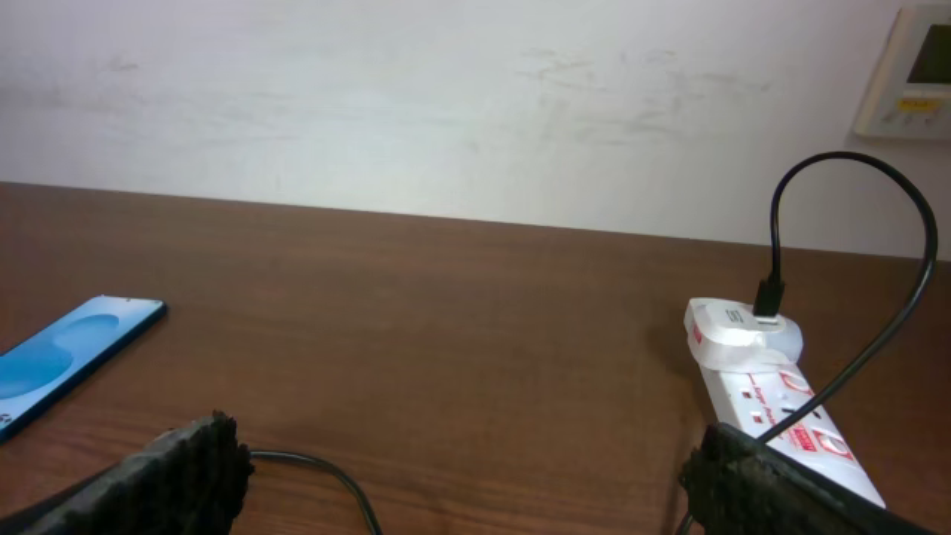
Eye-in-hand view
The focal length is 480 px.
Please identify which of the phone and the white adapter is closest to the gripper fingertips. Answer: the white adapter
